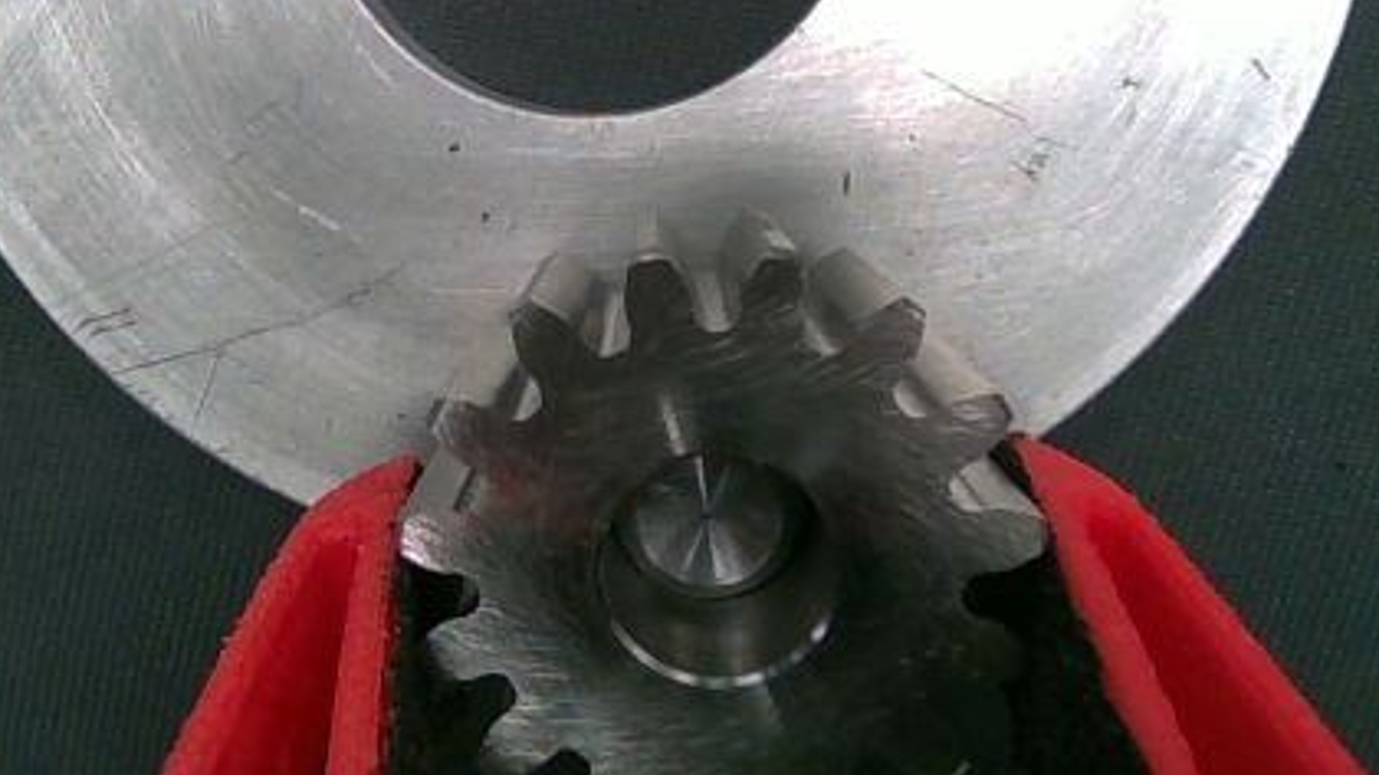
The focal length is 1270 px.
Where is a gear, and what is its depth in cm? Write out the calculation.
Position in the image: (720, 504)
Opposite edges: (481, 371), (943, 718)
Size in the image = sqrt((943 - 481)**2 + (718 - 371)**2) = 578 px
True size ~ 3.7 cm
Distance = focal length * true size / size in the image = 1270 * 3.7 / 578 = 8.1 cm
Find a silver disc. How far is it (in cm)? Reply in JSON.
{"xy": [1039, 96], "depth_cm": 11.2}
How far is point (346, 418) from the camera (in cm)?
12.0
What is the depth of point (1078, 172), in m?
0.112
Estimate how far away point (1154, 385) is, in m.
0.120
